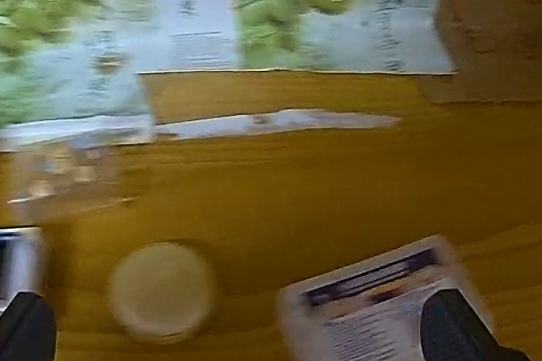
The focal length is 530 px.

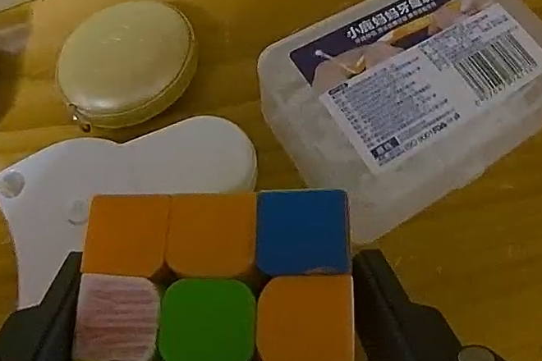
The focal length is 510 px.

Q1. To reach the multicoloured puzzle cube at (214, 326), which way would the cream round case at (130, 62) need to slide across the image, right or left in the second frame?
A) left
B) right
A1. B

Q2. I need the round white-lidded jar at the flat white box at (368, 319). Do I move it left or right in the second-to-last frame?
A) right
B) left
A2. A

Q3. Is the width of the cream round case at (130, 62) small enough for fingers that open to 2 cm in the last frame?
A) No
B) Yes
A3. A

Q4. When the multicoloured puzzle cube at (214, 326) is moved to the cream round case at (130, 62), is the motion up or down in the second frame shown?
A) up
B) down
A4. A

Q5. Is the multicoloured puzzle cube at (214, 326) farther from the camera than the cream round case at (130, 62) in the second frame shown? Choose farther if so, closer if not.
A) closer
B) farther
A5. A

